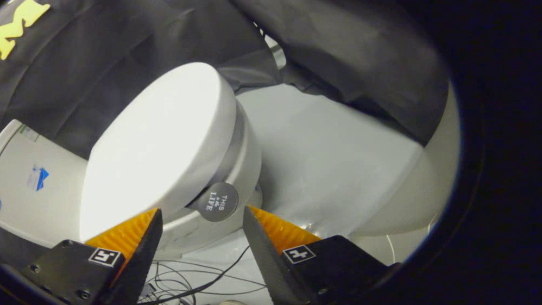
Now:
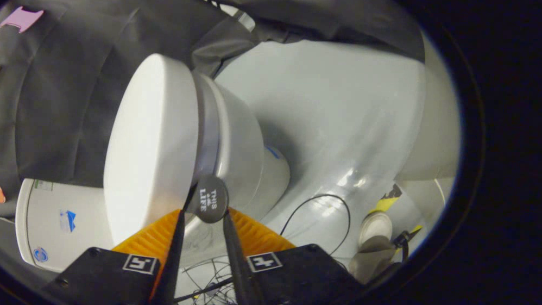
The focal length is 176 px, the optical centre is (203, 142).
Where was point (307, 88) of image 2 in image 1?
[304, 137]
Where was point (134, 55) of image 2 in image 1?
[166, 49]
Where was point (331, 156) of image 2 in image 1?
[300, 201]
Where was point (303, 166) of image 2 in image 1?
[274, 204]
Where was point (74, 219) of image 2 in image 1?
[45, 179]
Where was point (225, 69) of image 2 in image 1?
[239, 96]
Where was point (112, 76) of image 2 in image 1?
[138, 61]
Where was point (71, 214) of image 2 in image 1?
[45, 173]
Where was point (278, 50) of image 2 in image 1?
[295, 96]
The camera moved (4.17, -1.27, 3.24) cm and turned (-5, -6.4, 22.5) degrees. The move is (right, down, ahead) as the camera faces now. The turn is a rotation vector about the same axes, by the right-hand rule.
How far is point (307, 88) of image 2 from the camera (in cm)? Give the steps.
Match in image 1: (304, 137)
Lens distortion: too large to triangulate
Estimated depth ≈ 44.5 cm
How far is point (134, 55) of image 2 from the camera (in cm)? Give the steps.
Match in image 1: (166, 49)
Lens distortion: too large to triangulate
Estimated depth ≈ 79.7 cm
